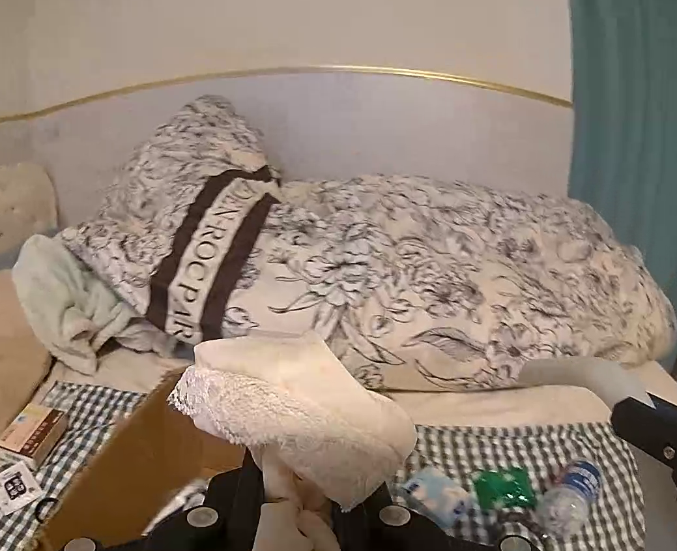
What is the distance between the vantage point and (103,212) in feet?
3.263

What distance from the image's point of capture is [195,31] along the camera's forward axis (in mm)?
1156

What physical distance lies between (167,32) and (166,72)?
0.527 feet

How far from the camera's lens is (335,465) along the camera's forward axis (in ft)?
0.256

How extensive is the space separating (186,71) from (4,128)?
801 millimetres

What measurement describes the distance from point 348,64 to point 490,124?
0.479 m

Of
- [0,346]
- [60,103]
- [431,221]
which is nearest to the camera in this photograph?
[0,346]

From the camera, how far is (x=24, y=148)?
4.093 ft

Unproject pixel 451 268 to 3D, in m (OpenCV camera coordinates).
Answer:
(0.187, -0.014, 0.651)

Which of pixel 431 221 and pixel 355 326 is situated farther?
pixel 431 221

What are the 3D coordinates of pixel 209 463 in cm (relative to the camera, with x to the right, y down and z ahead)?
(-15.1, 22.1, 42.1)

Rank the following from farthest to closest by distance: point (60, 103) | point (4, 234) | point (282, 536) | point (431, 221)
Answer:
point (60, 103)
point (4, 234)
point (431, 221)
point (282, 536)

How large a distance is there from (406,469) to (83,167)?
157.7cm

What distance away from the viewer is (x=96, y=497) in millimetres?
239

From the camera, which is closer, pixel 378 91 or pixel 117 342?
pixel 117 342

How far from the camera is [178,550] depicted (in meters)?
0.058

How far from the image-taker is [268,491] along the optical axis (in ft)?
0.260

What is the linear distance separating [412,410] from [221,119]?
0.834m

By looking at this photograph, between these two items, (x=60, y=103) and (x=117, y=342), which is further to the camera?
(x=60, y=103)

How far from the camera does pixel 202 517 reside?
0.230ft

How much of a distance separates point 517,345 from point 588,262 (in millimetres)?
293

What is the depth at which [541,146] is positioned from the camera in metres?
1.171

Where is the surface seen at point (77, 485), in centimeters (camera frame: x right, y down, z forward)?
(-19.3, 15.1, 22.2)
